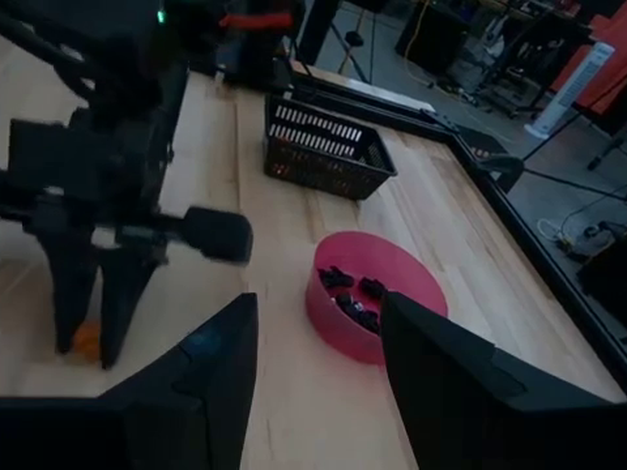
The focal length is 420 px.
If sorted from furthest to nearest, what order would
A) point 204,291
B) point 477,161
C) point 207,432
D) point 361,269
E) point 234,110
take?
point 477,161, point 234,110, point 361,269, point 204,291, point 207,432

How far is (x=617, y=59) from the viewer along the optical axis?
13.459 feet

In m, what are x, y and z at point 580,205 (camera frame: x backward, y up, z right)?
(-3.227, 0.212, 1.917)

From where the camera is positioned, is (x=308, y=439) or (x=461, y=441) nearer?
(x=461, y=441)

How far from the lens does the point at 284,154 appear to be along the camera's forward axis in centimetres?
46.7

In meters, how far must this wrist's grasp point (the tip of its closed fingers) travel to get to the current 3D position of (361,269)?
0.298

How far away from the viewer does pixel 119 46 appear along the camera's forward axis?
0.631ft

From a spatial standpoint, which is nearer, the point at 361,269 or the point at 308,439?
the point at 308,439

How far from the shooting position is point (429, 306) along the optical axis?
1.225ft

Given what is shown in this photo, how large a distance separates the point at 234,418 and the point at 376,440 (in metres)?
0.254

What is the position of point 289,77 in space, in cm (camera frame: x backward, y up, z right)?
(-66.7, 24.7, -3.9)

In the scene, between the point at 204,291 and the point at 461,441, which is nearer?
the point at 461,441

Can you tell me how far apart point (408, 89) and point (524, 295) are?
337.2 centimetres

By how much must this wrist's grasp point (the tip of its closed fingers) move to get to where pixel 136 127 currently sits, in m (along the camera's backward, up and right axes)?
(-0.108, 0.076, -0.095)

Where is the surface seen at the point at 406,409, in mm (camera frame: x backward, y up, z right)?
(-91, -37, 19)

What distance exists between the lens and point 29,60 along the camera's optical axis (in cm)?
47.3

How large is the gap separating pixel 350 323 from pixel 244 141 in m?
0.299

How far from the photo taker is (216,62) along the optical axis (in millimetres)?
623

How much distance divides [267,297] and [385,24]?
17.373 ft

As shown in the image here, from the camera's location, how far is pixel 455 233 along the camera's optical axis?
559 millimetres

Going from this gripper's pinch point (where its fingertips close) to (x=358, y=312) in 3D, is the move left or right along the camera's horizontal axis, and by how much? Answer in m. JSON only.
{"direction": "right", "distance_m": 0.036}

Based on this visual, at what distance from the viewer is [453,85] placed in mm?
4074

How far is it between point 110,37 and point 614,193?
4240 mm

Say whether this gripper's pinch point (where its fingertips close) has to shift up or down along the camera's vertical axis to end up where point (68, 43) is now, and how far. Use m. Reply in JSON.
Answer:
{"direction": "up", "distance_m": 0.108}

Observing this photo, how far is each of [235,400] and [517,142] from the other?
398.5cm

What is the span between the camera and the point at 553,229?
275.2 cm

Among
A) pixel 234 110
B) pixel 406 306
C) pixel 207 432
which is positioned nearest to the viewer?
pixel 207 432
